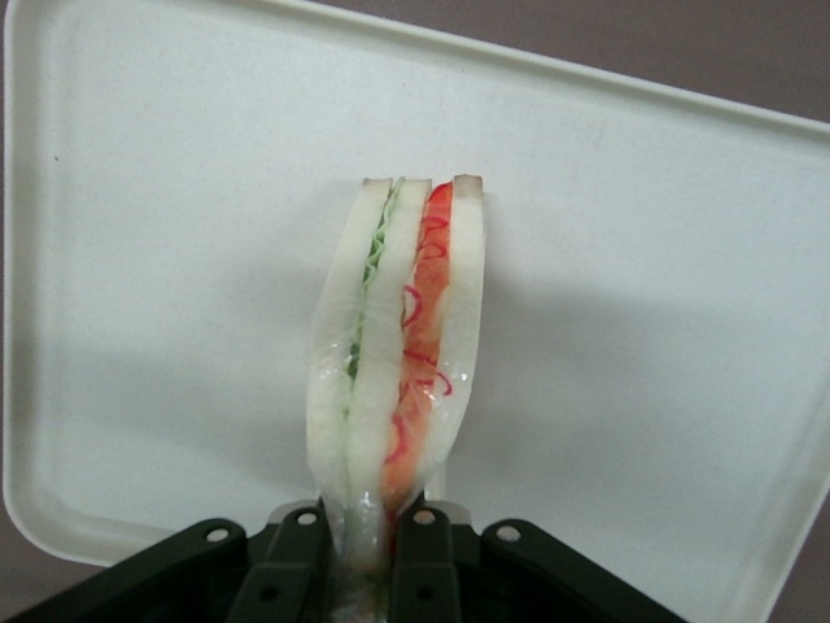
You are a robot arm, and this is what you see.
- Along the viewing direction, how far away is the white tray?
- 21.4 cm.
